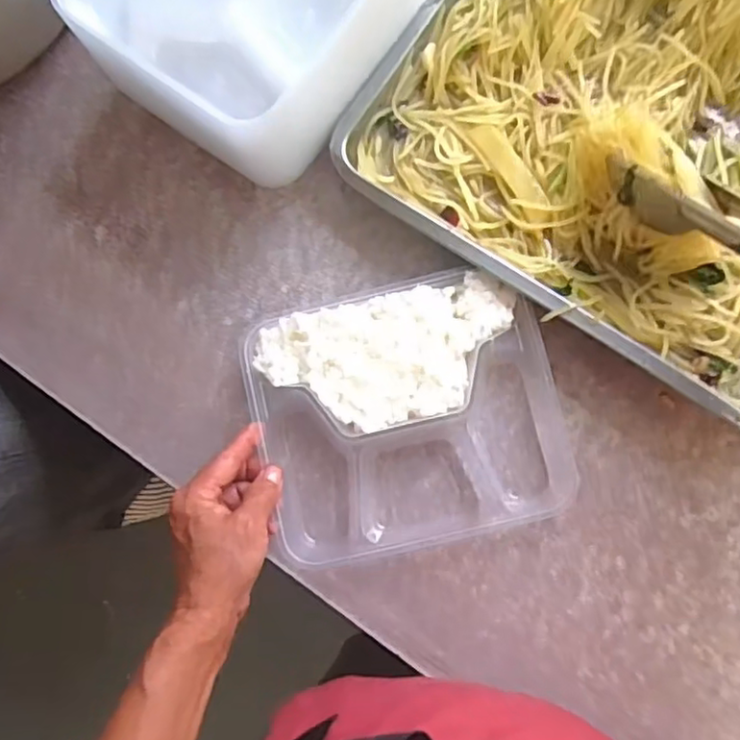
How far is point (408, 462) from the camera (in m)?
0.449
